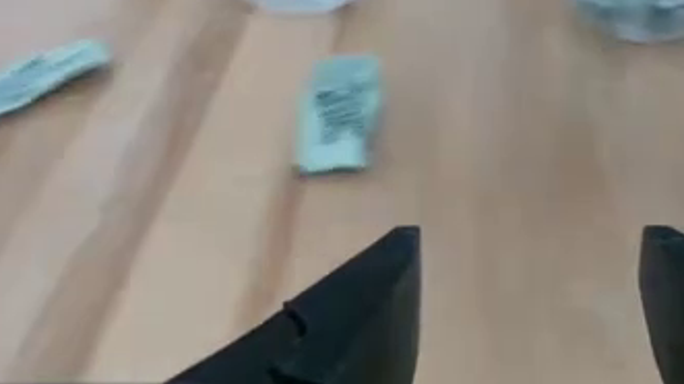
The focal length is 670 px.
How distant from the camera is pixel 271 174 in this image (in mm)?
256

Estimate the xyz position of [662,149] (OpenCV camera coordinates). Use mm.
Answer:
(128, -16, 249)

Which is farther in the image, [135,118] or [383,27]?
[383,27]

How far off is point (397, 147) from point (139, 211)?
0.095m

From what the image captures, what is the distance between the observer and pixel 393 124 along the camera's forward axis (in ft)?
0.885

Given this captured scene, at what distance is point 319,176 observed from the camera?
0.833 ft

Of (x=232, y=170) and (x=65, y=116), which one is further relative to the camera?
(x=65, y=116)

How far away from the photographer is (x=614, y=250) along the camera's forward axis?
0.220m

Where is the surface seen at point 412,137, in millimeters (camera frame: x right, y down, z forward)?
(28, -22, 264)

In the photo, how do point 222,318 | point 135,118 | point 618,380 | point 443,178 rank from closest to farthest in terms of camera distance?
point 618,380, point 222,318, point 443,178, point 135,118

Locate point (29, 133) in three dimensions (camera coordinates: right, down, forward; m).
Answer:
(-0.118, -0.024, 0.281)

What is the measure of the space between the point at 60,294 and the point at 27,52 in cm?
13.6

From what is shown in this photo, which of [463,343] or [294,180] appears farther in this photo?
[294,180]

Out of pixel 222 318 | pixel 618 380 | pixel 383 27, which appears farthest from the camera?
pixel 383 27

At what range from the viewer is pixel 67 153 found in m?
0.272

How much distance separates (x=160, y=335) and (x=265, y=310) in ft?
0.101

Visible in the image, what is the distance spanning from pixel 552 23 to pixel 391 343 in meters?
0.266

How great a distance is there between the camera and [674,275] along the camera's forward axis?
0.085 m

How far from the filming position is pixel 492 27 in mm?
310

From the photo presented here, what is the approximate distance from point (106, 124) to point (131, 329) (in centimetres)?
9.6

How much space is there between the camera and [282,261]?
230mm

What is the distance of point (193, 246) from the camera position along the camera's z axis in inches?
9.35
